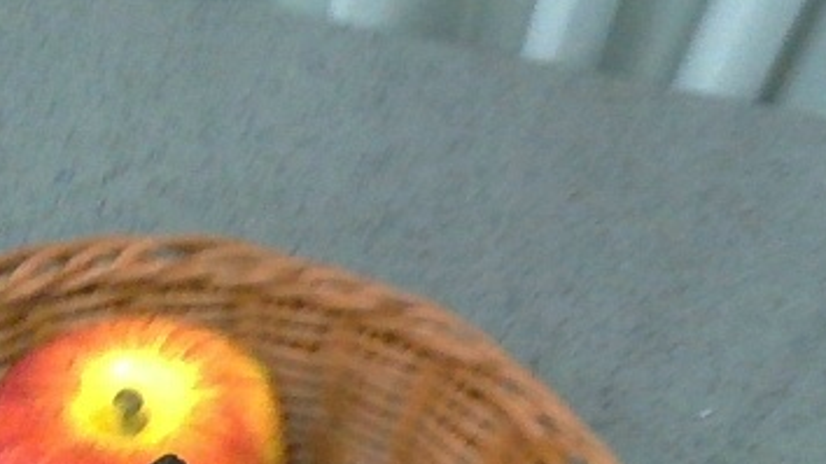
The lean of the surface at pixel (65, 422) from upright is 86°.
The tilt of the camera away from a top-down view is 45°.
